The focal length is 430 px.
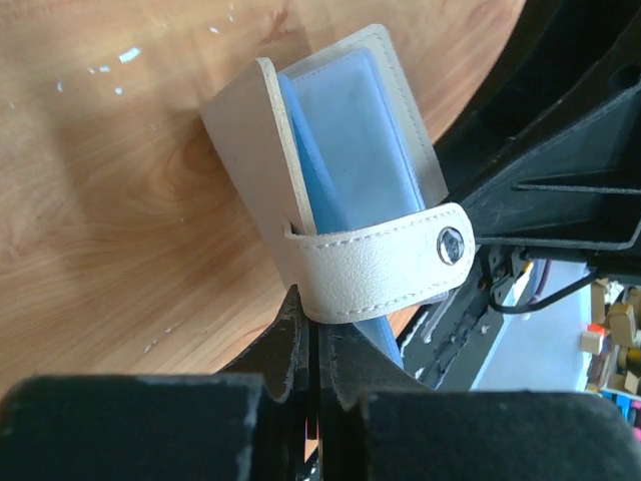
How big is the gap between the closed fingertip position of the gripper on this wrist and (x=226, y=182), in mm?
65

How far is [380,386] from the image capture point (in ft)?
0.24

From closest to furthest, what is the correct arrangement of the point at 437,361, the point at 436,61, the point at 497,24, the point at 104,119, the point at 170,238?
the point at 104,119 → the point at 170,238 → the point at 436,61 → the point at 437,361 → the point at 497,24

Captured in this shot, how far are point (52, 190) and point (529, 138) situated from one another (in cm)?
15.8

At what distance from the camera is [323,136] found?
0.14 m

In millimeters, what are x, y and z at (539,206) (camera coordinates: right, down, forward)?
(84, -13, 165)

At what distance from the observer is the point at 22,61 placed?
0.408ft

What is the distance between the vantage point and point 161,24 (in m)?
0.15

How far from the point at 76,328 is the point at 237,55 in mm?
121

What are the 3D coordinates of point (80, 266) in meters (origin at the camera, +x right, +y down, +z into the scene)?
(-0.079, 0.008, 0.141)

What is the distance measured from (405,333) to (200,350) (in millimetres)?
169

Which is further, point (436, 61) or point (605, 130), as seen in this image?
point (436, 61)

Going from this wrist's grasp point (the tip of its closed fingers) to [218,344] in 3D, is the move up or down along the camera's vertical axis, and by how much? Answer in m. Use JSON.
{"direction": "down", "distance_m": 0.025}

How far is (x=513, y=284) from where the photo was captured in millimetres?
445

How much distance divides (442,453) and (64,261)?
140 mm

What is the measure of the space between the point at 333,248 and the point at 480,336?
0.34 meters

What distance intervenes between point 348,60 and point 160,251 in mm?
97

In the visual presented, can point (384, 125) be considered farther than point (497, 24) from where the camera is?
No

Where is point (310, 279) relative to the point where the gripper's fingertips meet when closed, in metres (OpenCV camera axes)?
(0.000, -0.010, -0.045)

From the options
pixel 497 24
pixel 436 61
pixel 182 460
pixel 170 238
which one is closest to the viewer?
pixel 182 460

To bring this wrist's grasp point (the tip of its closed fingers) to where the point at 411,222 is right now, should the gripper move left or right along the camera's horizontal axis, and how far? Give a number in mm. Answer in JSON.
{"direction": "right", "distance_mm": 24}

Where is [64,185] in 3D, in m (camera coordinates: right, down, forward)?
(-0.080, -0.017, 0.135)

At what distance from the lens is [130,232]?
152 millimetres

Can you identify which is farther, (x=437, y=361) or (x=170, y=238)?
(x=437, y=361)

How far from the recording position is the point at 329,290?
0.10m

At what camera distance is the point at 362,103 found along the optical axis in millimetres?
150

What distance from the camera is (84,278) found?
14.2 centimetres
